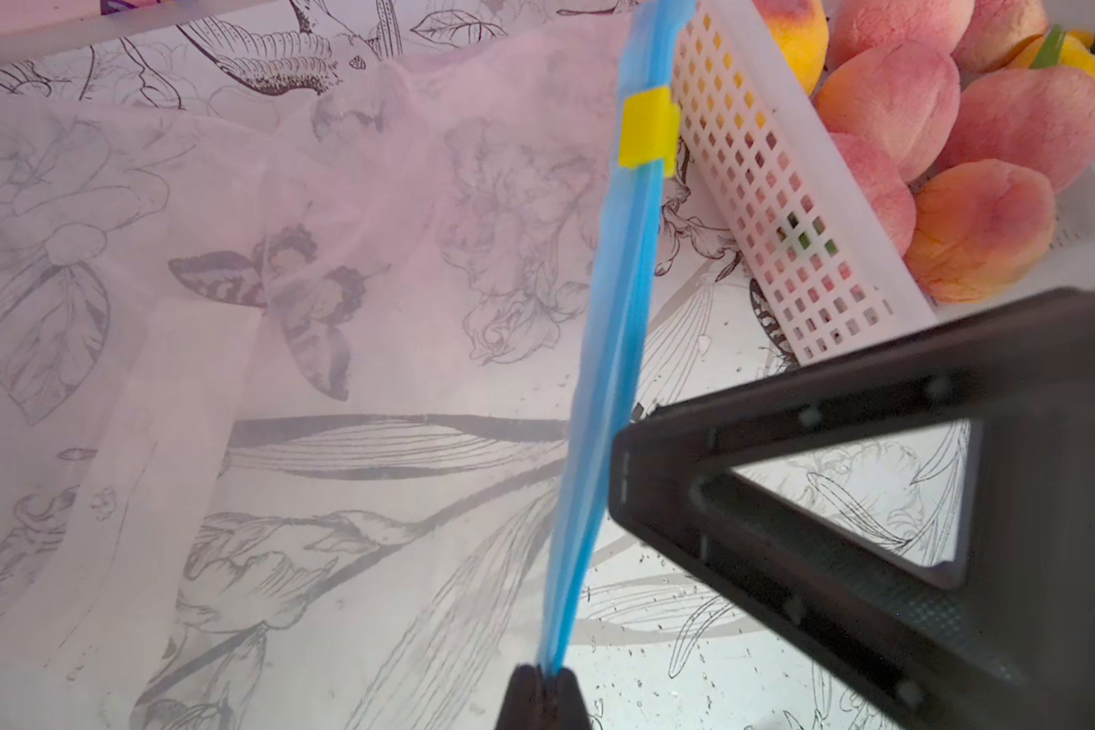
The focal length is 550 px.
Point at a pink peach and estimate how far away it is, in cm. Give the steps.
Location: (892, 98)
Endpoints: (845, 64), (949, 133)
Apparent span = sqrt((949 - 845)^2 + (133 - 64)^2) = 125 px
Actual span: about 6.3 cm
Depth = focal length * actual span / apparent span = 550 * 6.3 / 125 = 27.7 cm
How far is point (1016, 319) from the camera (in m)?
0.060
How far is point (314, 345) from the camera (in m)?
0.250
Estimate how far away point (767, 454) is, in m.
0.077
